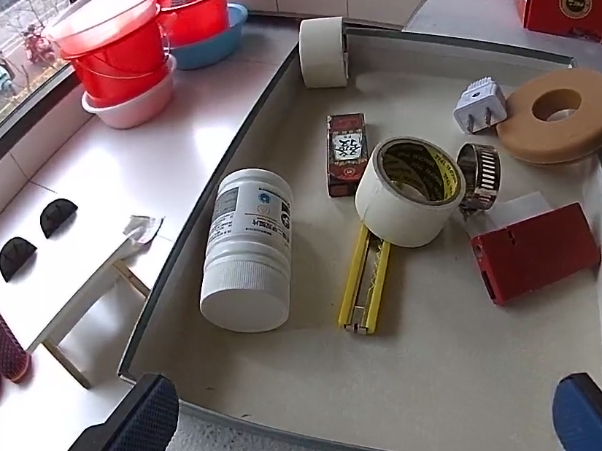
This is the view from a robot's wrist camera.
Which side of the tape roll located at <390, 195>, right or left from the camera's view, is farther from the white jar located at <248, 250> for a hand to reach in?
right
With x increasing to the right across the image, is the x-coordinate of the tape roll located at <390, 195> greater than that of the white jar located at <248, 250>?
yes
